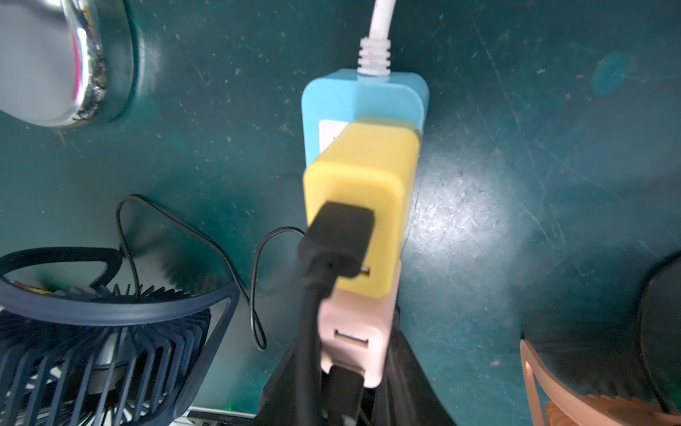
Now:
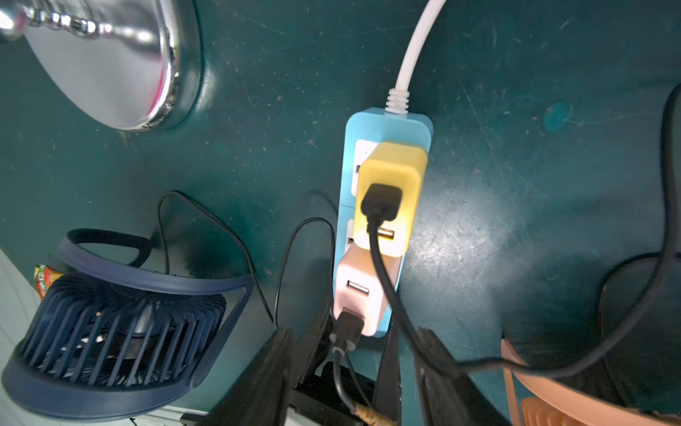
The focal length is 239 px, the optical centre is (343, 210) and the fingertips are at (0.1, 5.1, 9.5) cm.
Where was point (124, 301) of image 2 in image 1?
[80, 334]
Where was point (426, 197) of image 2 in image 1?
[433, 188]
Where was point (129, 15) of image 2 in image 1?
out of view
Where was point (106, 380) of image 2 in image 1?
[67, 424]
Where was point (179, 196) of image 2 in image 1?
[140, 200]
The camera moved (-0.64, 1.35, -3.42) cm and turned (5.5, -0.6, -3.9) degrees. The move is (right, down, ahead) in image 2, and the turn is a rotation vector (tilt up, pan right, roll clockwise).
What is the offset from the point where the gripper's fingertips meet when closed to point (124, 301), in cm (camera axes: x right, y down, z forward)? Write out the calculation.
In image 1: (80, 334)
Lens distortion: small
With the camera's turn undone = (80, 334) rotated by (-5.5, 0.6, 3.9) degrees = (63, 344)
Disparity in x = 63 − 124 = -61 px
Pixels from centre = 63 − 343 = -280 px
Depth = (focal length × move right − pixels from centre × move ahead) ÷ disparity = (239 × (-0.64) − (-280) × (-3.42)) ÷ (-61) = (-152.96 − 957.6) ÷ (-61) = -1110.56 ÷ (-61) = 18.2 cm
Right of the camera ≈ -16.8 cm
Down from the camera ≈ 6.5 cm
Offset = (right, down, depth) − fingertips = (-16.8, 6.5, 18.2) − (0.1, 5.1, 9.5) = (-16.9, 1.4, 8.7) cm
If I closed now, would that point be between the fingertips? no
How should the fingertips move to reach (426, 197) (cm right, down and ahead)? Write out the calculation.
In image 1: (433, 188)
Lens distortion: small
With the camera's turn undone = (433, 188) rotated by (-5.5, 0.6, 3.9) degrees = (436, 217)
Disparity in y = 217 − 197 = 20 px
Pixels from centre = 217 − 210 = 7 px
Depth = (focal length × move down − pixels from centre × move ahead) ÷ disparity = (239 × 1.35 − 7 × (-3.42)) ÷ 20 = (322.65 − (-23.94)) ÷ 20 = 346.59 ÷ 20 = 17.3 cm
Right of the camera ≈ 6.1 cm
Down from the camera ≈ -0.8 cm
Offset = (right, down, depth) − fingertips = (6.1, -0.8, 17.3) − (0.1, 5.1, 9.5) = (6.0, -5.9, 7.8) cm
If I closed now, would that point be between the fingertips? no
